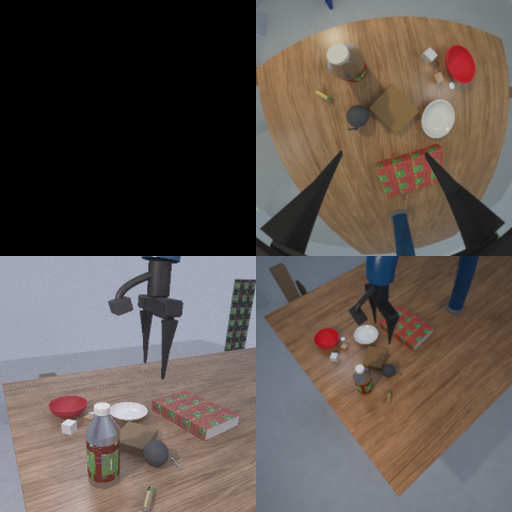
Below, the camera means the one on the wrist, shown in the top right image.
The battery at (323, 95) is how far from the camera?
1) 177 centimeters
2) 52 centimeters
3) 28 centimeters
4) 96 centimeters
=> 3)
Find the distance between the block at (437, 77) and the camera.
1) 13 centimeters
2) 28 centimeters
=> 2)
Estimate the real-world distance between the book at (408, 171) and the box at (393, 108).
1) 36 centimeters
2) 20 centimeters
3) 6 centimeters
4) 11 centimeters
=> 2)
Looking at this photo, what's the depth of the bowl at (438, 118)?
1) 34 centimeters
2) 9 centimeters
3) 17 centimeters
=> 1)
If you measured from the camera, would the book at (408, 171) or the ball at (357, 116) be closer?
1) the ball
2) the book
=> 1)
